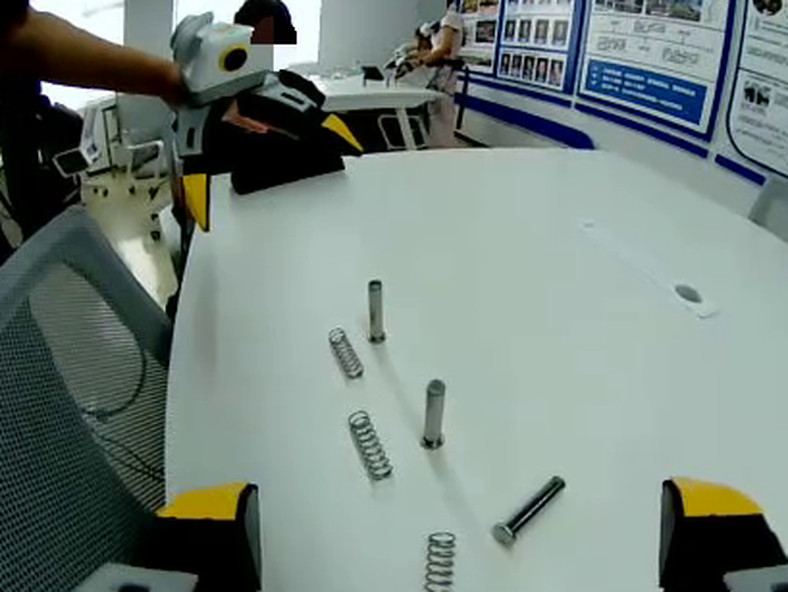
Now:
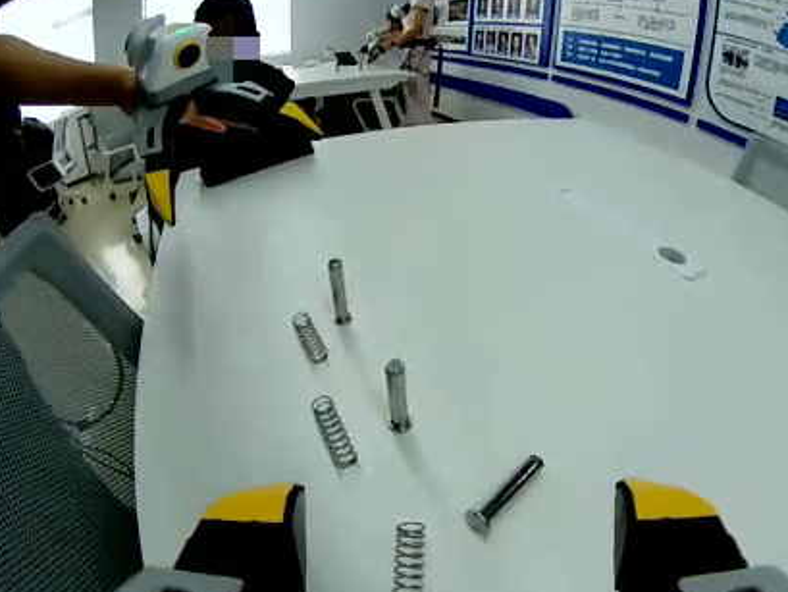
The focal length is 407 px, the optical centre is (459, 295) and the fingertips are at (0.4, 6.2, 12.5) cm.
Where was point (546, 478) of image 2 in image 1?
[567, 499]
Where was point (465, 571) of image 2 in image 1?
[491, 581]
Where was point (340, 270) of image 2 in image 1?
[379, 292]
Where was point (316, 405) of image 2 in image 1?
[353, 420]
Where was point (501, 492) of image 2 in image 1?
[526, 509]
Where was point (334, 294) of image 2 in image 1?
[371, 313]
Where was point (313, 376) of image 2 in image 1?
[347, 391]
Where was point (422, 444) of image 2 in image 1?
[452, 461]
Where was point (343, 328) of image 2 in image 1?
[377, 347]
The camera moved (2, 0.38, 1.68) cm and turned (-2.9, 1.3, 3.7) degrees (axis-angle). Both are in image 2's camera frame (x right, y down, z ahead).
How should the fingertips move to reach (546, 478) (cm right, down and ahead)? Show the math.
In image 1: (567, 499)
Lens distortion: too large to triangulate
Estimated depth: about 22.9 cm
Right of the camera: about 5.3 cm
Down from the camera: about 11.3 cm
From the fingertips = (right, down, depth) - fingertips = (5.3, 11.3, 22.9) - (0.4, 6.2, 12.5) = (4.9, 5.1, 10.4) cm
Would the fingertips close on that exact spot? no
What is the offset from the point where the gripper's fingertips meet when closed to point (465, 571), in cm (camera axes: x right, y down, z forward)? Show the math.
In image 1: (491, 581)
Lens distortion: too large to triangulate
Estimated depth: about 17.9 cm
Right of the camera: about 0.3 cm
Down from the camera: about 14.5 cm
From the fingertips = (right, down, depth) - fingertips = (0.3, 14.5, 17.9) - (0.4, 6.2, 12.5) = (-0.1, 8.3, 5.4) cm
Would the fingertips close on that exact spot? no
